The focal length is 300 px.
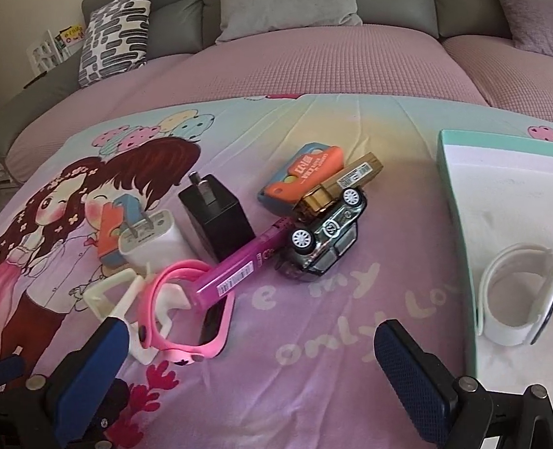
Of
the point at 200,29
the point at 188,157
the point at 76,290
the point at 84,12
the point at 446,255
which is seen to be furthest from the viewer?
the point at 84,12

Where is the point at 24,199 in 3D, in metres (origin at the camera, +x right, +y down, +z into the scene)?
(-0.390, -0.043, 0.338)

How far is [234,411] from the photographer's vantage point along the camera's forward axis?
0.127m

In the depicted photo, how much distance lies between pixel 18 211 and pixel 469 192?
0.540 m

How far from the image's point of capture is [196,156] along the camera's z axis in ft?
0.946

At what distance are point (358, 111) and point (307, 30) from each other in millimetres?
475

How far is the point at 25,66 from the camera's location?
1311mm

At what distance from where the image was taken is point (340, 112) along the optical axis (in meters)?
0.298

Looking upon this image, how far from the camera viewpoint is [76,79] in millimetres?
1062

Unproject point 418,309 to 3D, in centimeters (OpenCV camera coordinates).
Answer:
(7.9, 4.6, 14.6)

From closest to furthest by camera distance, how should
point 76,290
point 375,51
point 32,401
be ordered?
point 32,401
point 76,290
point 375,51

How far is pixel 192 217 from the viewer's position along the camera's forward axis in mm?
171

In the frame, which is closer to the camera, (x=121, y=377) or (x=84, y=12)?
(x=121, y=377)

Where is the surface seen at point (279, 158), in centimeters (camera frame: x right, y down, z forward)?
(0.3, -5.8, 25.9)

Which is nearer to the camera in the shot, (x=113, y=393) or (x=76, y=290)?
(x=113, y=393)

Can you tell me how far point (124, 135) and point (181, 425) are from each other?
0.391 metres

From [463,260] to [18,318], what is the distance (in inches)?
13.74

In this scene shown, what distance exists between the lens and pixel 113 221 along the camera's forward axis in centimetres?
22.8

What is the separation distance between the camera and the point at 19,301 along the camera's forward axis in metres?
0.201

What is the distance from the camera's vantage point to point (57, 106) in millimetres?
917

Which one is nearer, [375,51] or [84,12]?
[375,51]

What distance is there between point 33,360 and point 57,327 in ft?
0.126

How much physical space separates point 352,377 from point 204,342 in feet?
0.260
